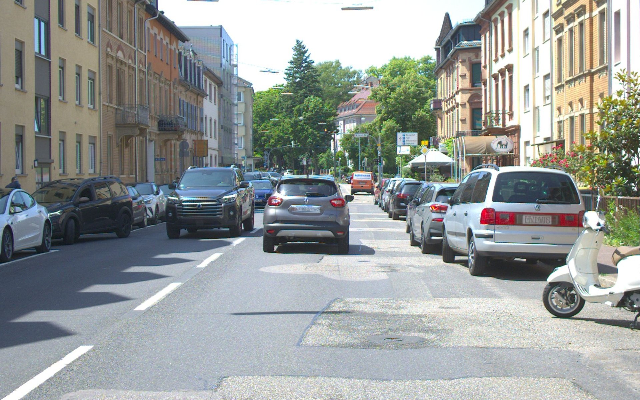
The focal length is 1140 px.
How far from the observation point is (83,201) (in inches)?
1118

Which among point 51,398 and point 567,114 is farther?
point 567,114

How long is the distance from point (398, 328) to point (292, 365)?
2526 millimetres

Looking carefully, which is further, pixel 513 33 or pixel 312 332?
pixel 513 33

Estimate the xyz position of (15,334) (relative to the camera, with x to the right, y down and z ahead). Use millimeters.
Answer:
(-3043, 1386, 11503)

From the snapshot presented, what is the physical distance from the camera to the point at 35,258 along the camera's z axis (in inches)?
906

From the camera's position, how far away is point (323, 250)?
2410cm

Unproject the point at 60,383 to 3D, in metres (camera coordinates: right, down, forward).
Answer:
(-1.94, 1.40, 8.58)

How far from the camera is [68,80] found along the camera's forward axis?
42.5m

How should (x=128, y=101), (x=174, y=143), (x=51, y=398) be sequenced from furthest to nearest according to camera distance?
1. (x=174, y=143)
2. (x=128, y=101)
3. (x=51, y=398)

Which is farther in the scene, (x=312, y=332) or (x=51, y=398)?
(x=312, y=332)

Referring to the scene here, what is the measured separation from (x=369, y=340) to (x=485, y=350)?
46.6 inches

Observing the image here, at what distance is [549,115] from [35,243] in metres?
34.9

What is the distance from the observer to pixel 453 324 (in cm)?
1205

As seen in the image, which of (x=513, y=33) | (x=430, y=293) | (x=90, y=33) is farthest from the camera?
(x=513, y=33)

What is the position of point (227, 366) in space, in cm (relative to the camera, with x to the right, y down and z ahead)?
(-75, 141, 948)

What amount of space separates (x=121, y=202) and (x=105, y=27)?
20980mm

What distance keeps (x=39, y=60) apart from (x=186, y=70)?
37028 mm

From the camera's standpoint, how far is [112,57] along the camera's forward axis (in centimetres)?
5059

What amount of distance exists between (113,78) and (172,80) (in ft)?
61.0

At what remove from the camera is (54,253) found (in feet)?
81.2

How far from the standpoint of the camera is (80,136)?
147 feet

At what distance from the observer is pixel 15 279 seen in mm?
18116
